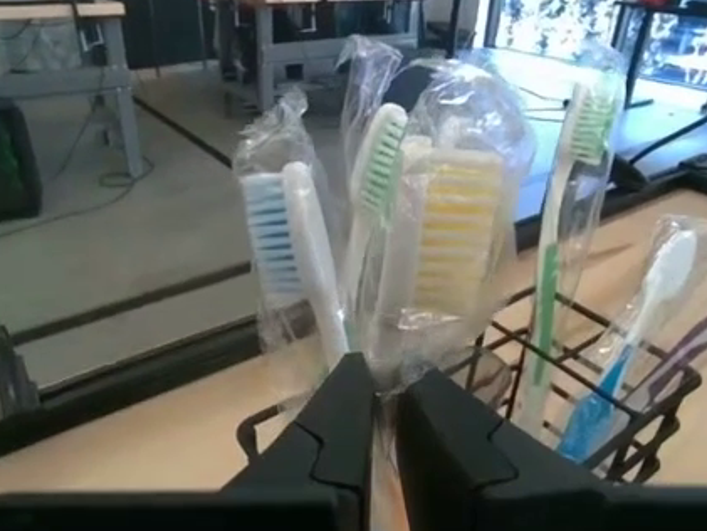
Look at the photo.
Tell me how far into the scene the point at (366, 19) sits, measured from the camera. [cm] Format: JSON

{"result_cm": 353.1}

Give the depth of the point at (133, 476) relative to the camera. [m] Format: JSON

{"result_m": 0.268}

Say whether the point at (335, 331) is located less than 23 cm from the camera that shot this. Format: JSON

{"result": true}

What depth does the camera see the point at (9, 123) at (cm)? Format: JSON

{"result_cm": 230.2}

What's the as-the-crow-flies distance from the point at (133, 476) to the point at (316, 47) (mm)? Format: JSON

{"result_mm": 3449}

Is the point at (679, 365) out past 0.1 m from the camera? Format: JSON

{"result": true}

